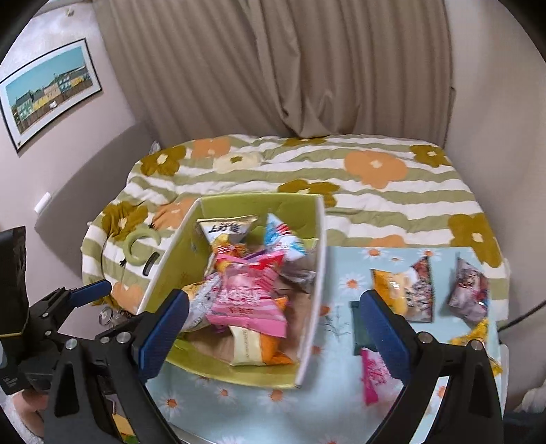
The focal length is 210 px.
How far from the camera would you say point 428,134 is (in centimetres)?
101.9

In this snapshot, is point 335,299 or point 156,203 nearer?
point 335,299

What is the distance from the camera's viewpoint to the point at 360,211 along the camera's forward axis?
2.269 feet

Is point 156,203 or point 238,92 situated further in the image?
point 238,92

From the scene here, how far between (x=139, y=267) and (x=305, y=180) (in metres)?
0.758

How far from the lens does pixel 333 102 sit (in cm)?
103.7

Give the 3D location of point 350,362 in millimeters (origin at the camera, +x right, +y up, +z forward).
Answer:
(117, -210, 254)

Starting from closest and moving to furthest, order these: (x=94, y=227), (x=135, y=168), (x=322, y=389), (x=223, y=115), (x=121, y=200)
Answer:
(x=322, y=389) → (x=94, y=227) → (x=121, y=200) → (x=135, y=168) → (x=223, y=115)

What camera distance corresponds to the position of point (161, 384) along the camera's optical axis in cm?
25.9

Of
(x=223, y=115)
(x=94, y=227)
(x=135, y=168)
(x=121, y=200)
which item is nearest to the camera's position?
(x=94, y=227)

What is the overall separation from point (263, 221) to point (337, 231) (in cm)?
31.9

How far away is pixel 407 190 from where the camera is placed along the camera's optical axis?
2.328 ft

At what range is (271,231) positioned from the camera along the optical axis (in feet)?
1.088

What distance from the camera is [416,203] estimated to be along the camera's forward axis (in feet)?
2.166

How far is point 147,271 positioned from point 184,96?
1105mm

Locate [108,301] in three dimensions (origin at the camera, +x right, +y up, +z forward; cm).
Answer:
(-70.5, -32.9, 66.8)

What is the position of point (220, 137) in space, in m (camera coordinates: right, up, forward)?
(-0.318, 0.518, 1.215)

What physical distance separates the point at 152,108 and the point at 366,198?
1441 mm

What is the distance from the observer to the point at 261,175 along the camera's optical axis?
0.933 m

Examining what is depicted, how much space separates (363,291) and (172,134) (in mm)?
1518

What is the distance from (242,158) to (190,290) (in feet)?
2.814

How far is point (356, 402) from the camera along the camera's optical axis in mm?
206

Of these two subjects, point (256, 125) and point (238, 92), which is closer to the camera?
point (238, 92)
